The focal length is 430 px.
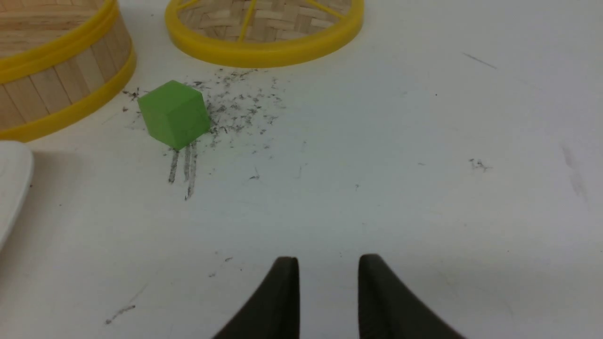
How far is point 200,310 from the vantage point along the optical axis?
0.23m

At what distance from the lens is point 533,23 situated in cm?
46.6

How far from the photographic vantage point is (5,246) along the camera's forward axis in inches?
10.64

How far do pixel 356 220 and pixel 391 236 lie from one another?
2.4 cm

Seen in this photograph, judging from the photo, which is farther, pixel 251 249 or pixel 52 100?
pixel 52 100

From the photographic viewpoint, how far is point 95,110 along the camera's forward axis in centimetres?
37.2

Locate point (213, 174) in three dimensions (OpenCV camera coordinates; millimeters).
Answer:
(-71, -2, 313)

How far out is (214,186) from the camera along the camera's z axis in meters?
0.30

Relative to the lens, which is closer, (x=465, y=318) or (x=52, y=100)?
(x=465, y=318)

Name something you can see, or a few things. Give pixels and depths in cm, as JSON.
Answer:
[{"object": "woven lid", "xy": [263, 28], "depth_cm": 43.0}, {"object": "green cube", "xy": [174, 114], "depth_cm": 31.6}]

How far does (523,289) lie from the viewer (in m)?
0.24

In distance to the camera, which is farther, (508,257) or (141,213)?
(141,213)

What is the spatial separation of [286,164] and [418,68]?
17.8cm

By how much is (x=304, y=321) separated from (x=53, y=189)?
208mm

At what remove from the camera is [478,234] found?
0.872 ft

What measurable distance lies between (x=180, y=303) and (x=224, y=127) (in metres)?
0.16

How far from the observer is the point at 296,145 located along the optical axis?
33.4 cm

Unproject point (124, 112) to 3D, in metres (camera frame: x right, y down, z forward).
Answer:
(-0.161, -0.056, 0.372)
